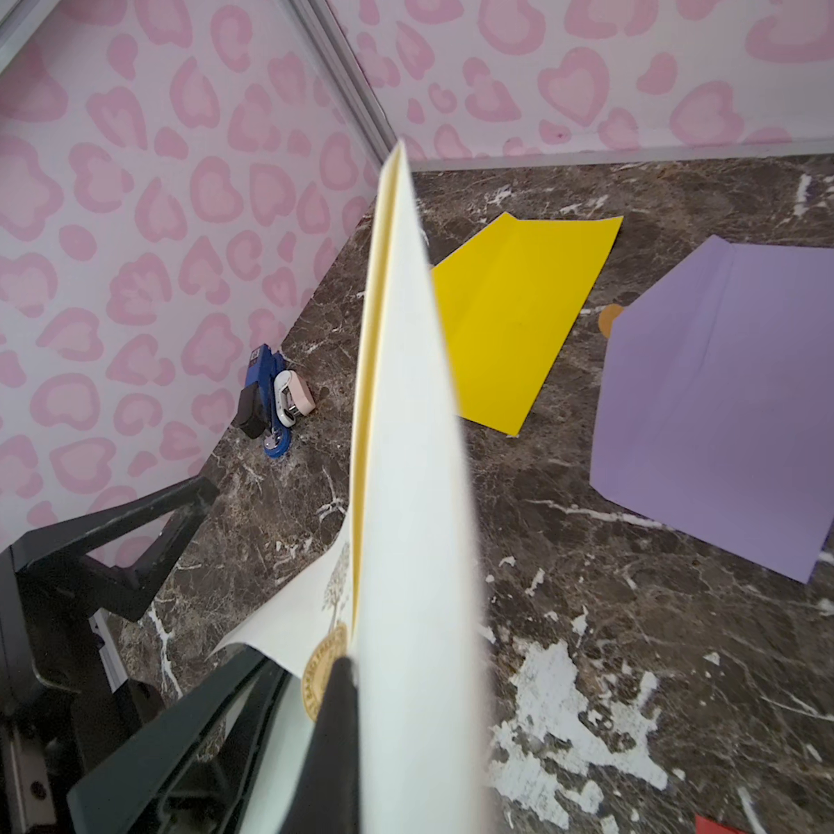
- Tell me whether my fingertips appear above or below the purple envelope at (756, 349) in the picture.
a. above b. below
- b
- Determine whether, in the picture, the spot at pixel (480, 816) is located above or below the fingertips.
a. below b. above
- a
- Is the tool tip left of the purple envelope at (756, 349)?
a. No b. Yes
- b
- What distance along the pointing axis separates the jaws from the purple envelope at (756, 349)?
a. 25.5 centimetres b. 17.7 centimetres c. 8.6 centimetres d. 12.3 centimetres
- a
